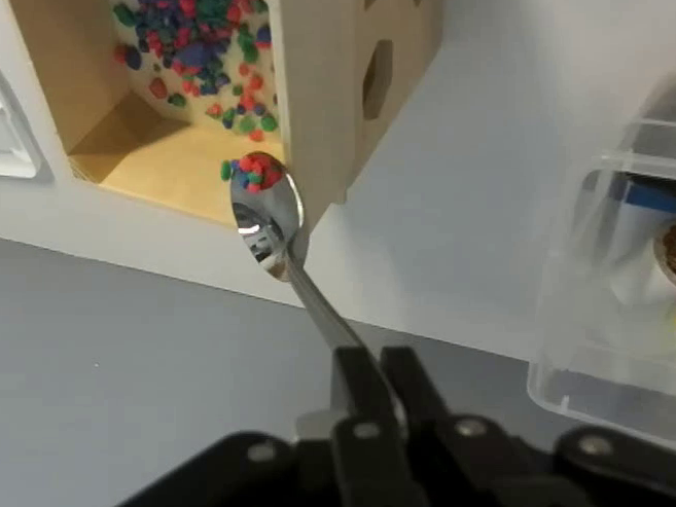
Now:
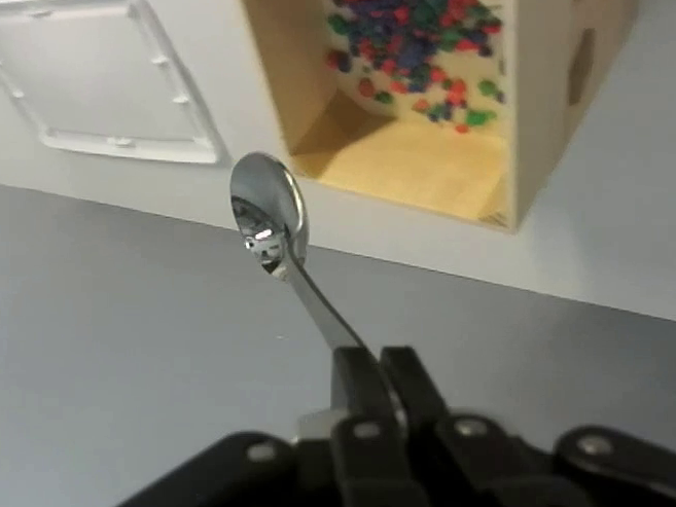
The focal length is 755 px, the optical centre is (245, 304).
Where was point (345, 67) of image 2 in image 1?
[134, 63]
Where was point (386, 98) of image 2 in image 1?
[179, 100]
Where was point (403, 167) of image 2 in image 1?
[194, 173]
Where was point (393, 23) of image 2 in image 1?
[179, 14]
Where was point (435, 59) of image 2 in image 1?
[225, 58]
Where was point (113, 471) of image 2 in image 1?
out of view
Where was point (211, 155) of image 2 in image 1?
[30, 169]
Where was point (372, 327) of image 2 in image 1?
[197, 355]
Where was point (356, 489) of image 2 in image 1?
on the gripper
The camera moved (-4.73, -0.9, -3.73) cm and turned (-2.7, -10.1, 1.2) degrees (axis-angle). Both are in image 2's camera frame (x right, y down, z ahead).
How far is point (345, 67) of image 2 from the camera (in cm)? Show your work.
Same point in image 1: (134, 63)
Lens distortion: small
With the camera's turn undone = (134, 63) rotated by (2.7, 10.1, -1.2) degrees = (262, 27)
Shift in x = 262 - 345 = -83 px
Pixels from centre = 262 - 245 = 17 px
Depth = (focal length * move right - pixels from centre * move ahead) / shift = (755 * (-4.73) - 17 * (-3.73)) / (-83) = (-3571.15 - (-63.41)) / (-83) = -3507.74 / (-83) = 42.3 cm
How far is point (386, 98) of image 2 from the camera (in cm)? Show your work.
Same point in image 1: (179, 100)
Lens distortion: small
With the camera's turn undone = (179, 100) rotated by (2.7, 10.1, -1.2) degrees = (308, 61)
Shift in x = 308 - 386 = -78 px
Pixels from centre = 308 - 245 = 63 px
Depth = (focal length * move right - pixels from centre * move ahead) / shift = (755 * (-4.73) - 63 * (-3.73)) / (-78) = (-3571.15 - (-234.99)) / (-78) = -3336.16 / (-78) = 42.8 cm
